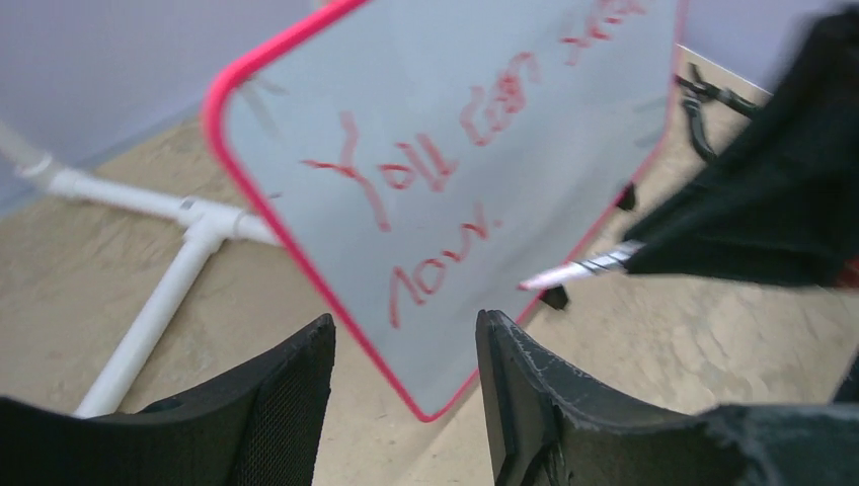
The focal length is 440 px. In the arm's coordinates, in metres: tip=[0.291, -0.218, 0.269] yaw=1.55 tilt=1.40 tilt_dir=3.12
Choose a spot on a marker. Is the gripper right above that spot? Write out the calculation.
Marker: pixel (582, 268)
Where the gripper would land: (428, 436)
Error right in the picture ≈ 0.084 m
Error up in the picture ≈ 0.053 m
Picture right, in the arm's axes = (cos(yaw), sin(yaw)) = (cos(1.55), sin(1.55)) = (0.021, 1.000)
Picture up, in the arm's axes = (-sin(yaw), cos(yaw)) = (-1.000, 0.021)
Move = error right * picture right + error up * picture up = 0.084 * (0.021, 1.000) + 0.053 * (-1.000, 0.021) = (-0.051, 0.085) m
New position = tip + move = (0.291, -0.218) + (-0.051, 0.085) = (0.240, -0.133) m
Length of the move = sqrt((-0.051)^2 + 0.085^2) = 0.099 m
Lined up (within 0.02 m)? 0.099 >= 0.02, so no
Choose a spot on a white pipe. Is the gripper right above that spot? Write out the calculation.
White pipe: pixel (124, 367)
Where the gripper would land: (428, 436)
Error right in the picture ≈ -0.256 m
Error up in the picture ≈ 0.051 m
Picture right, in the arm's axes = (cos(yaw), sin(yaw)) = (cos(1.55), sin(1.55)) = (0.021, 1.000)
Picture up, in the arm's axes = (-sin(yaw), cos(yaw)) = (-1.000, 0.021)
Move = error right * picture right + error up * picture up = -0.256 * (0.021, 1.000) + 0.051 * (-1.000, 0.021) = (-0.056, -0.255) m
New position = tip + move = (0.291, -0.218) + (-0.056, -0.255) = (0.235, -0.473) m
Length of the move = sqrt((-0.056)^2 + (-0.255)^2) = 0.261 m
Lined up (within 0.02 m)? 0.261 >= 0.02, so no
